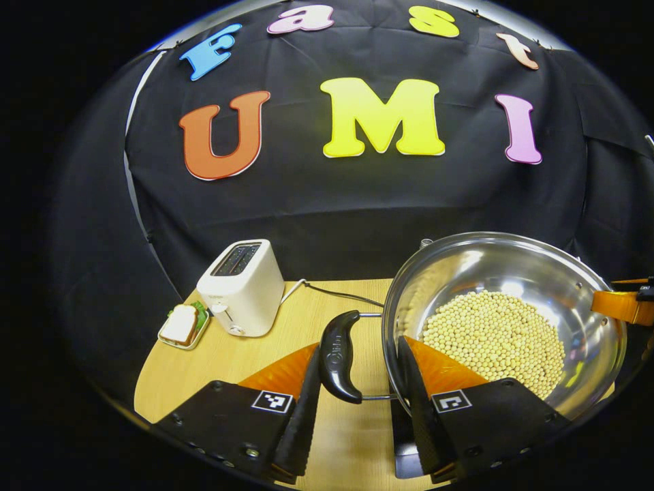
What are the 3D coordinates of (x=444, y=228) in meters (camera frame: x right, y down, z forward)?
(0.355, -0.060, 0.592)

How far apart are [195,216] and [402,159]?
670 mm

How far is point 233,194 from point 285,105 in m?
0.323

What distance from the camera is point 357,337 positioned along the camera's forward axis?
394 mm

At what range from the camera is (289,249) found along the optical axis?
2.201 feet

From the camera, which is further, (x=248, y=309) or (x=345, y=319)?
(x=248, y=309)

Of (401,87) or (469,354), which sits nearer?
(469,354)

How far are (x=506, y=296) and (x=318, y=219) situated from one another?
20.39 inches

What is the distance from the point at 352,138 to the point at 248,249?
16.28 inches

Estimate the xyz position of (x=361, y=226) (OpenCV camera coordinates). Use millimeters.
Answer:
(98, -62, 620)

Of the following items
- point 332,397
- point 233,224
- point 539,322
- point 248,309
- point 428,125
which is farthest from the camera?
point 233,224

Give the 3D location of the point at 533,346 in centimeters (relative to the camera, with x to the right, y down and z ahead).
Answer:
(21.0, 12.4, 12.5)

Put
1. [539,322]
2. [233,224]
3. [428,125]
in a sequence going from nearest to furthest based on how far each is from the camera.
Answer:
[539,322] < [428,125] < [233,224]

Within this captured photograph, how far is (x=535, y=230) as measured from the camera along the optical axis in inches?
19.88

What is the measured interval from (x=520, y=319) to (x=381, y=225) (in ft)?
1.588

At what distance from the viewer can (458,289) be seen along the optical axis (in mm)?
210

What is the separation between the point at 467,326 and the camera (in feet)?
0.573

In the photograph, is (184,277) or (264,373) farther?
(184,277)

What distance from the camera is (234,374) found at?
1.074 feet

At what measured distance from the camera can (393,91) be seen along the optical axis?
44.0cm

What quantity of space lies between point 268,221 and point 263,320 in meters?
0.336

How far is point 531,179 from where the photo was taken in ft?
1.500

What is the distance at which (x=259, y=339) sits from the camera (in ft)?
1.357
